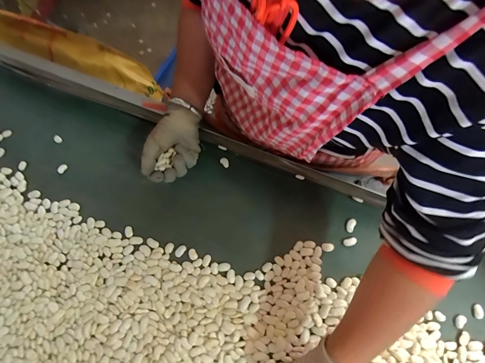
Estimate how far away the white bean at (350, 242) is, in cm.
47.2
